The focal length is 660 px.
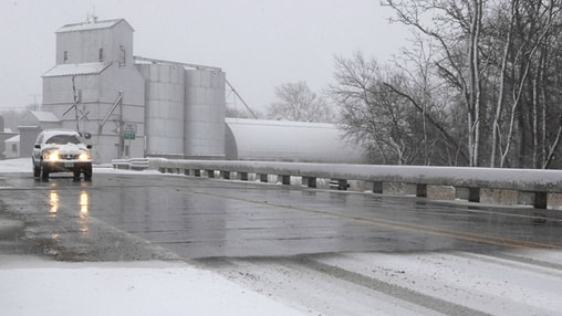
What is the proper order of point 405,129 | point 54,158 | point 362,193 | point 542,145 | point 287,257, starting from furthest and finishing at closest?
1. point 405,129
2. point 542,145
3. point 54,158
4. point 362,193
5. point 287,257

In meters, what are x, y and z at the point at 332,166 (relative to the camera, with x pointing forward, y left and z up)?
(23.78, -1.84, -0.30)

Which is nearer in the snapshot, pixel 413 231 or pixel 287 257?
pixel 287 257

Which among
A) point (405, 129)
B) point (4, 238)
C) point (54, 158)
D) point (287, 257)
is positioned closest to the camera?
point (287, 257)

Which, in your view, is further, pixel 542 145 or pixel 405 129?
pixel 405 129

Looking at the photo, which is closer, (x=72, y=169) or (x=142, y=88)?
(x=72, y=169)

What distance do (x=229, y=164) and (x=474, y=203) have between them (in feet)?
52.7

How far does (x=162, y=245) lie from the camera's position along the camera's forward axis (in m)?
8.33

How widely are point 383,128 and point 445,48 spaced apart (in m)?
14.9

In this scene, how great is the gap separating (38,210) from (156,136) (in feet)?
183

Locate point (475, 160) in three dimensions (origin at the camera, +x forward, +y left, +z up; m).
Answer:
(28.90, -8.44, -0.12)

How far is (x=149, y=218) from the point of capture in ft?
38.6

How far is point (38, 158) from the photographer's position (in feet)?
85.8

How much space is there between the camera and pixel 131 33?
67818 millimetres

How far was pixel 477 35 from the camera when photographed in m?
29.4

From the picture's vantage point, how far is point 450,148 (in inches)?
1804

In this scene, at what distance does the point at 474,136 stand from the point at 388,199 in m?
12.9

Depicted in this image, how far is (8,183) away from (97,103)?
42.5m

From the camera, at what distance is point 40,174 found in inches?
1048

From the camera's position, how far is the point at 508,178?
53.4 feet

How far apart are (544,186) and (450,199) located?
5421mm

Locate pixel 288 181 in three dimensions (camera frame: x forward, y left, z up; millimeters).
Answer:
(27703, -299, -995)

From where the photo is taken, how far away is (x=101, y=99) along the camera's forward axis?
209ft
